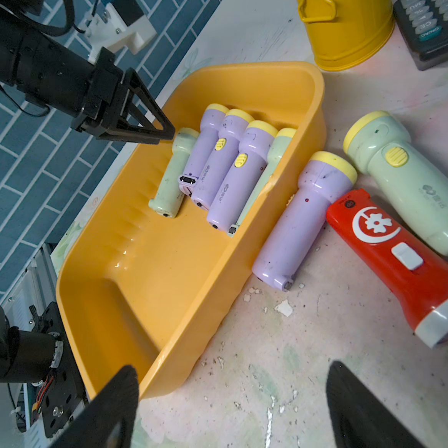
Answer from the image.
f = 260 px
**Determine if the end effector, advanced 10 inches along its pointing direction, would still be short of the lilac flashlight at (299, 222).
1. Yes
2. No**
2

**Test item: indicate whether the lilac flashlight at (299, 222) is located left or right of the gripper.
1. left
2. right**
2

